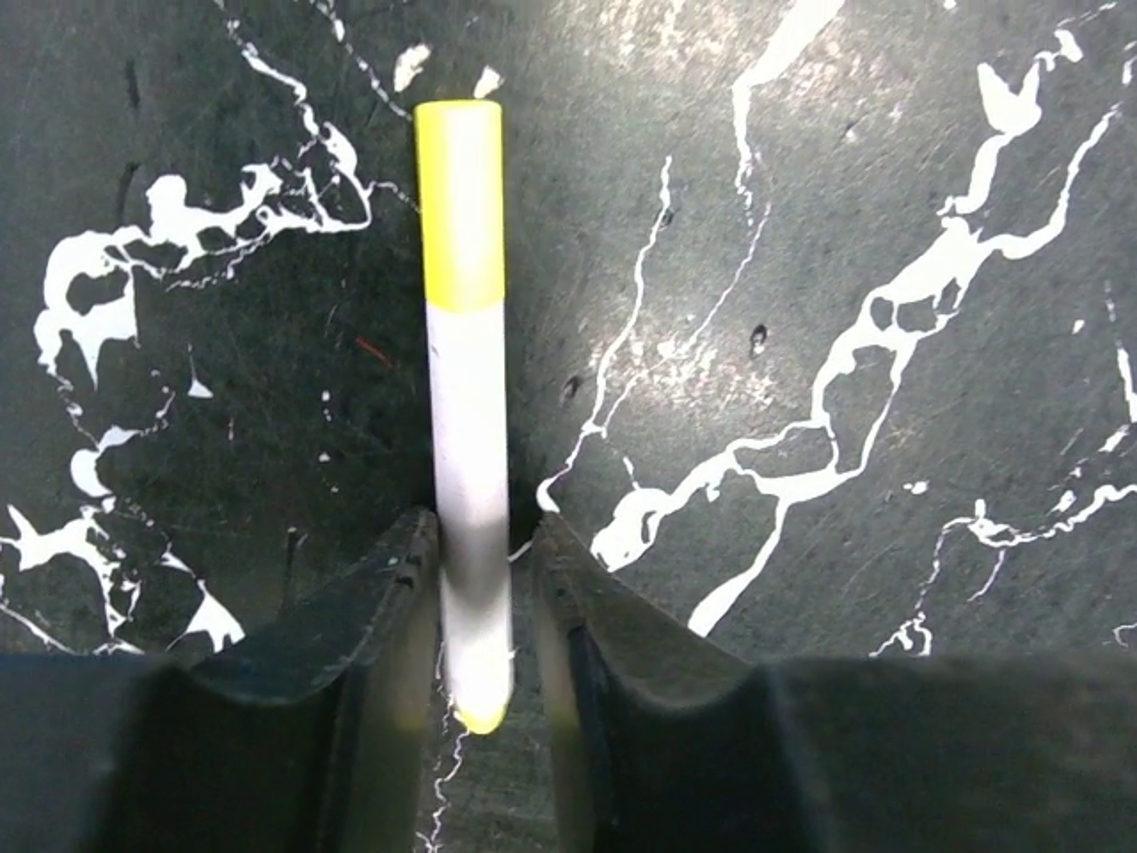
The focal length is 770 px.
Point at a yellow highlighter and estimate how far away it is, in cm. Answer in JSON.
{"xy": [459, 125], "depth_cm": 11.1}
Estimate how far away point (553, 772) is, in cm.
8.3
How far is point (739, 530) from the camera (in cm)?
15.4
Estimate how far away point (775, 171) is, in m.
0.123
